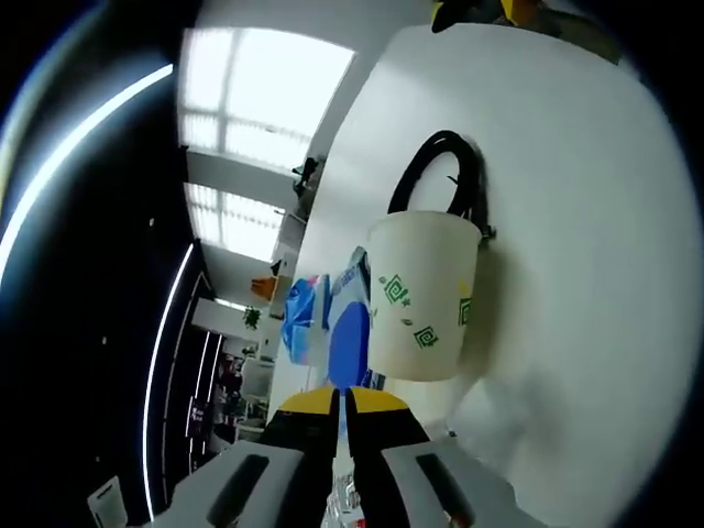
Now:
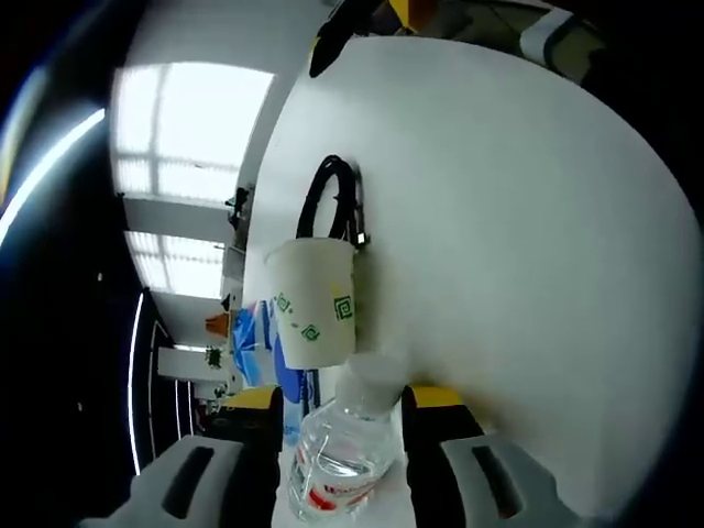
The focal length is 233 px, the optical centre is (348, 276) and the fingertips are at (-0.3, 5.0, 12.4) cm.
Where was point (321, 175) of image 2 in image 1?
[427, 151]
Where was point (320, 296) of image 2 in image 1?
[444, 291]
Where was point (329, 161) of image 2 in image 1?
[441, 136]
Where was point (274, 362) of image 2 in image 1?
[330, 344]
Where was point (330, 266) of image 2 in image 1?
[460, 256]
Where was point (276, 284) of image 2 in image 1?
[386, 264]
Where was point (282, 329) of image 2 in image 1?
[380, 321]
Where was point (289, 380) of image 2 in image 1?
[346, 370]
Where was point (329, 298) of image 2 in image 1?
[455, 296]
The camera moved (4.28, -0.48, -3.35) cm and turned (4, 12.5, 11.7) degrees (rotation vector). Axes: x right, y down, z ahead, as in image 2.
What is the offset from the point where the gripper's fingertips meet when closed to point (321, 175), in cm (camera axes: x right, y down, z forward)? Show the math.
In image 1: (427, 151)
Lens distortion: too large to triangulate
Depth ≈ 27.0 cm
Right of the camera ≈ -3.4 cm
Down from the camera ≈ -12.7 cm
Offset = (right, down, depth) - fingertips = (-3.4, -12.7, 27.0) - (-0.3, 5.0, 12.4) = (-3.1, -17.7, 14.6) cm
Would the fingertips close on that exact spot? no
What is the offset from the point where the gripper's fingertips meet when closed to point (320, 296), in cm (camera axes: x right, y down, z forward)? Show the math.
In image 1: (444, 291)
Lens distortion: small
Corrected for the turn = (444, 291) rotated by (-4, -12.5, -11.7) degrees = (392, 292)
Disparity in x = 392 - 320 = 72 px
Pixels from centre = 392 - 348 = 44 px
Depth = (focal length * move right - pixels from centre * move ahead) / disparity = (233 * 4.28 - 44 * (-3.35)) / 72 = (997.24 - (-147.4)) / 72 = 1144.64 / 72 = 15.9 cm
Right of the camera = (x - centre x) * depth / focal length = (320 - 348) * 15.9 / 233 = -1.9 cm
Down from the camera = (y - centre y) * depth / focal length = (296 - 276) * 15.9 / 233 = 1.4 cm
Offset = (right, down, depth) - fingertips = (-1.9, 1.4, 15.9) - (-0.3, 5.0, 12.4) = (-1.6, -3.6, 3.5) cm
Would the fingertips close on that exact spot? no
